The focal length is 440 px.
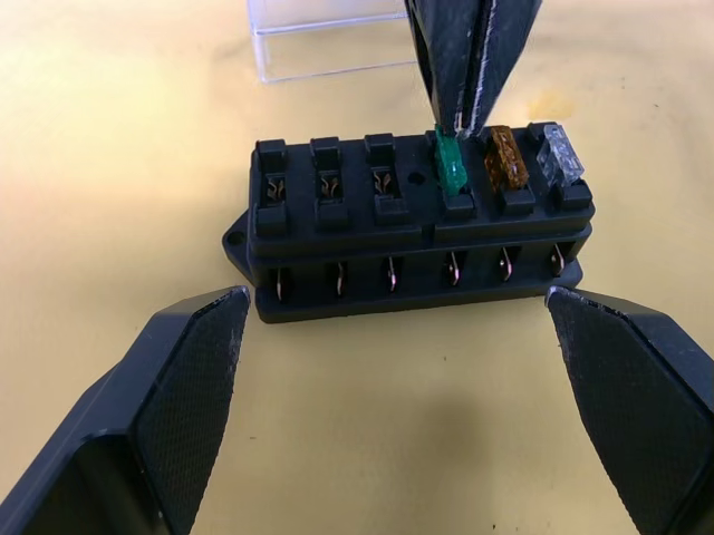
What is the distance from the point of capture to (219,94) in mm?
193

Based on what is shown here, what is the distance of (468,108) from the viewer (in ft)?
0.325

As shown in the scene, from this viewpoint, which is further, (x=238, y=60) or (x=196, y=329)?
(x=238, y=60)

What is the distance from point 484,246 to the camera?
0.426 ft

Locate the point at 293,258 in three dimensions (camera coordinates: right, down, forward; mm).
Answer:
(-18, -2, 126)

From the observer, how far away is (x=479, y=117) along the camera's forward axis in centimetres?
10.3

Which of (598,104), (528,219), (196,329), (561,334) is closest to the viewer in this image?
(196,329)

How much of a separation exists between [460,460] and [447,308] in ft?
0.156

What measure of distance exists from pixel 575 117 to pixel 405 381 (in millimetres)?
140

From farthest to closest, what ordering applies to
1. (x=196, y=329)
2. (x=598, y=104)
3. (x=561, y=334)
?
(x=598, y=104), (x=561, y=334), (x=196, y=329)

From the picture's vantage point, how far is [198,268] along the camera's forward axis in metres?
0.151

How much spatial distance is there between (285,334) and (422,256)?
5.0 cm

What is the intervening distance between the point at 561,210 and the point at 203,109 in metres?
0.149

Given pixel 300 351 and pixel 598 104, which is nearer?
pixel 300 351

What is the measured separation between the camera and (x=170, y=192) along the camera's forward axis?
166 millimetres

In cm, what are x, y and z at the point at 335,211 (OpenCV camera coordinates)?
(-0.6, -1.5, 12.1)

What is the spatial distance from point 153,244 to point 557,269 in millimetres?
137

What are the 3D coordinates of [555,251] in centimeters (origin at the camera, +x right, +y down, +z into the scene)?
(6.1, -0.4, 13.6)

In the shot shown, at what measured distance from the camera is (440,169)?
0.131 m

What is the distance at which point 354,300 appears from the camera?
0.442 feet

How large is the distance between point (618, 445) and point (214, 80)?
0.657 feet

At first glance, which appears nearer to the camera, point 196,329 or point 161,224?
point 196,329

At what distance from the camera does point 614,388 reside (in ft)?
0.251
